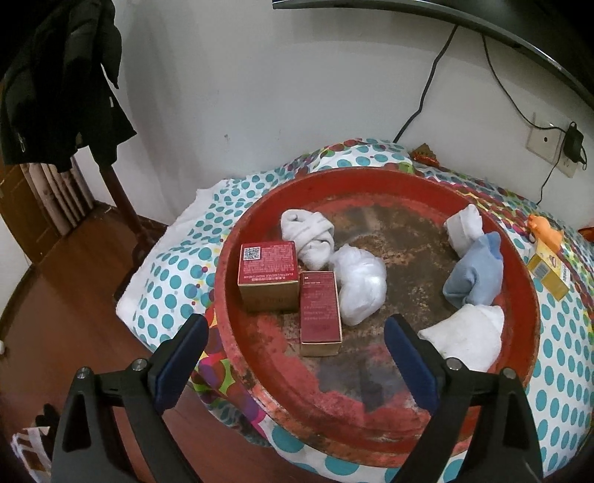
- sensor-to-round red tray at pixel (375, 438) distance: 112 mm
- deeper of the rolled white sock at pixel (308, 238) and the blue sock at pixel (475, 275): the rolled white sock
- the surface at (245, 157) z distance from camera: 599 mm
- distance camera to the surface at (295, 258): 174 mm
- the surface at (427, 93) depth: 300 mm
- the surface at (120, 174) distance to camera: 994 mm
- the surface at (260, 375) depth value: 142 mm
- depth to the surface at (397, 133): 389 mm
